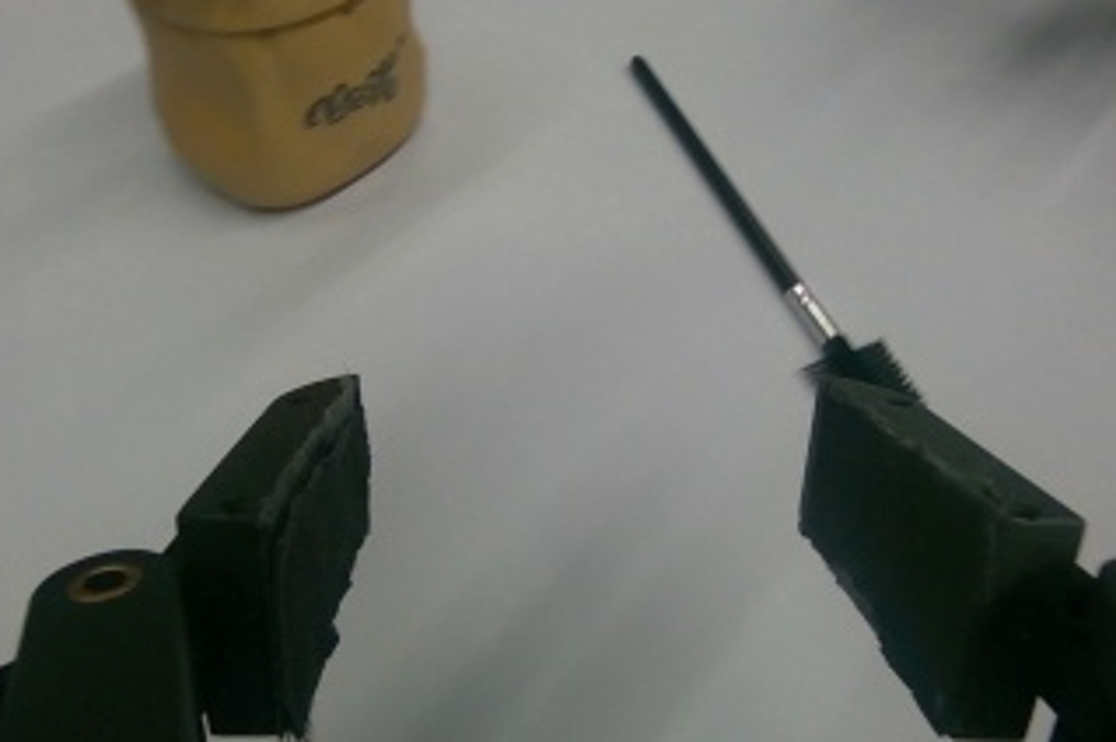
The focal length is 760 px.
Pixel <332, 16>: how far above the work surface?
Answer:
Approx. 0.059 m
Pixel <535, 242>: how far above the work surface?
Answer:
Approx. 0.000 m
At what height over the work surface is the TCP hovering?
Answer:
Approx. 0.077 m
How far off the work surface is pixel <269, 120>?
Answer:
Approx. 0.037 m
